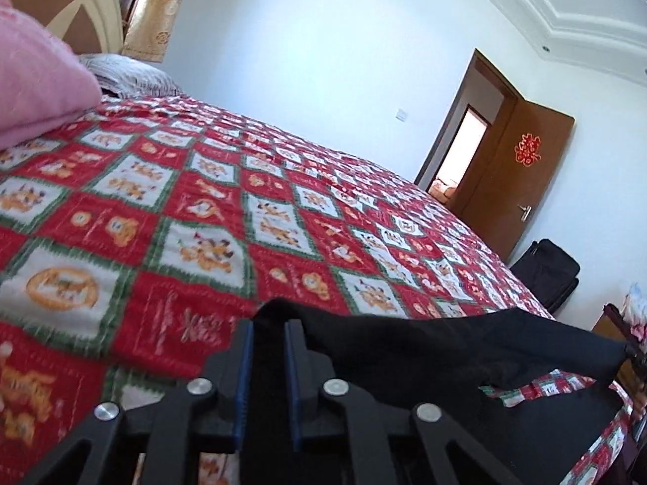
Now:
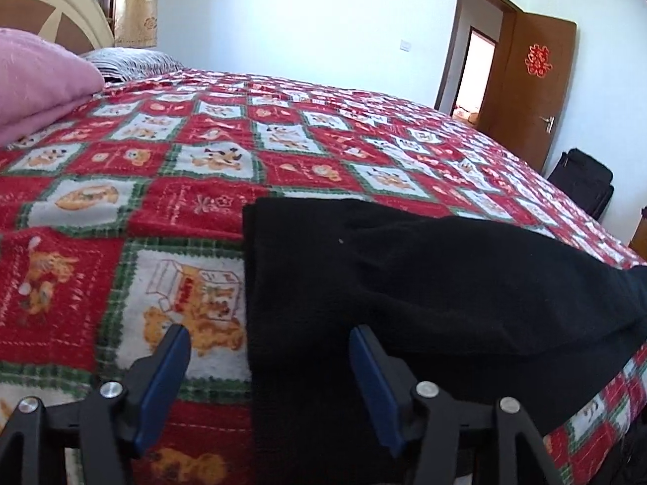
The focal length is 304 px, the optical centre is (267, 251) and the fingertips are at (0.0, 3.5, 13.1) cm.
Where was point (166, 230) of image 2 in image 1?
[152, 363]
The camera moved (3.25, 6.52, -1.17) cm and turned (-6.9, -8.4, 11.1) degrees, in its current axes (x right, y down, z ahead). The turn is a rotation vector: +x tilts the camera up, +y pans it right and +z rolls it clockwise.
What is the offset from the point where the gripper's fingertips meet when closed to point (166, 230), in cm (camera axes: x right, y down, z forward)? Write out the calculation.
Match in image 1: (152, 363)
Lens distortion: too large to triangulate
Depth by eye ≈ 17.8 cm
Right of the camera ≈ -6.2 cm
Down from the camera ≈ -1.2 cm
Offset = (right, down, depth) - fingertips = (-6.2, -1.2, 17.8) - (0.0, 3.5, 13.1) = (-6.2, -4.7, 4.7) cm
If I closed now, would that point be between the fingertips? no
